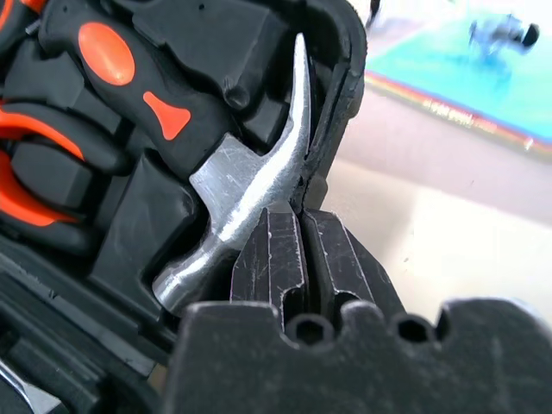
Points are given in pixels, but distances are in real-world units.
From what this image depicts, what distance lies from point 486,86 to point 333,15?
0.793 feet

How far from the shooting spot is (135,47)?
0.108 metres

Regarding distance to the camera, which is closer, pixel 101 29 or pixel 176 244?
pixel 176 244

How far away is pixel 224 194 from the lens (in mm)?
93

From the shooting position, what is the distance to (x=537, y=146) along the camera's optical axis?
0.232 m

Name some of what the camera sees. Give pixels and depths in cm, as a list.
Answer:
- hammer (242, 198): 9.3 cm

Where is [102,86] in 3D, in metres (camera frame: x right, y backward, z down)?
(-0.067, -0.133, -0.047)

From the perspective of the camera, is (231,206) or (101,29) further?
(101,29)

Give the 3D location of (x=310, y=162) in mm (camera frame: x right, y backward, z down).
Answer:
(10, -93, -12)

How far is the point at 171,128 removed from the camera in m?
0.097

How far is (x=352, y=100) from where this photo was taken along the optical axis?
9.2 centimetres

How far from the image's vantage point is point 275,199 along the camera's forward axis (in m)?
0.092

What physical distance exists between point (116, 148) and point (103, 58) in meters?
0.035

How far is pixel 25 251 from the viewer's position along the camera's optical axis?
10.9cm

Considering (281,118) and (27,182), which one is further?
(27,182)

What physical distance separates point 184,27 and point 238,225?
0.201 ft

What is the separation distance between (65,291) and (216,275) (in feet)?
0.141

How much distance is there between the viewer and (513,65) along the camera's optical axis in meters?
0.292
